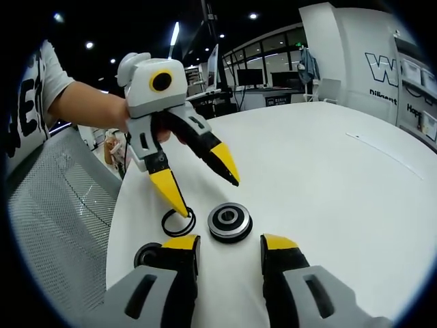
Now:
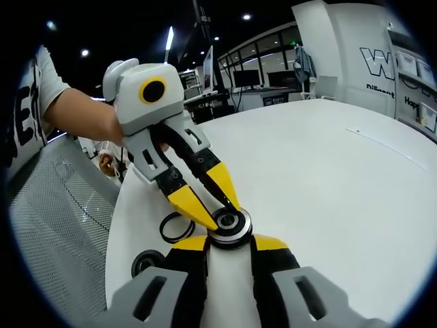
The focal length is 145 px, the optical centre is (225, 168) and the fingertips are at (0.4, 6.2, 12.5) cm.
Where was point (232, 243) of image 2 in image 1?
[231, 237]
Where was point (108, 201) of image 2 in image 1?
[108, 192]
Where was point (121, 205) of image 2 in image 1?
[123, 197]
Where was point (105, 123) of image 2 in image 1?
[112, 111]
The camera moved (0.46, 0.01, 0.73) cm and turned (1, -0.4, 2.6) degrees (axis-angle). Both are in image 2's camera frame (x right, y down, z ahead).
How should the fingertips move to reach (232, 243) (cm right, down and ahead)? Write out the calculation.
In image 1: (231, 237)
Lens distortion: small
Corrected for the turn = (231, 237) rotated by (-1, 0.4, -2.6) degrees = (235, 240)
Parallax in x = 235 - 232 = 3 px, too small to triangulate
Depth ≈ 11.1 cm
Right of the camera ≈ 0.6 cm
Down from the camera ≈ 6.4 cm
Offset = (right, down, depth) - fingertips = (0.6, 6.4, 11.1) - (0.4, 6.2, 12.5) = (0.2, 0.2, -1.4) cm
If I closed now, would that point be between the fingertips? yes
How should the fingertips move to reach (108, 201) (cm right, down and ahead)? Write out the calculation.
In image 1: (108, 192)
Lens distortion: too large to triangulate
Depth ≈ 21.5 cm
Right of the camera ≈ -23.4 cm
Down from the camera ≈ 6.6 cm
Offset = (right, down, depth) - fingertips = (-23.4, 6.6, 21.5) - (0.4, 6.2, 12.5) = (-23.8, 0.4, 9.0) cm
If I closed now, would that point be between the fingertips? no
